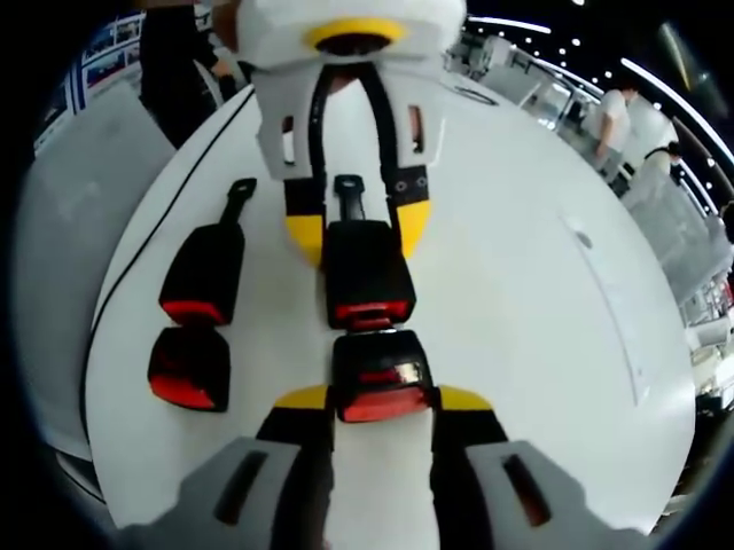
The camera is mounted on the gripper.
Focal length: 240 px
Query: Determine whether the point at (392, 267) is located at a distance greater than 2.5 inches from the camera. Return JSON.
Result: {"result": true}
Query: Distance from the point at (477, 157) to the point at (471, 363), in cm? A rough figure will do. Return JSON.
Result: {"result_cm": 31}
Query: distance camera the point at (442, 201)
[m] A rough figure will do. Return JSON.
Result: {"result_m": 0.24}
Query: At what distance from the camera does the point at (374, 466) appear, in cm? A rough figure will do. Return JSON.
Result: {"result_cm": 11}
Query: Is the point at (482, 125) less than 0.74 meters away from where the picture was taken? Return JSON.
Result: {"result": true}
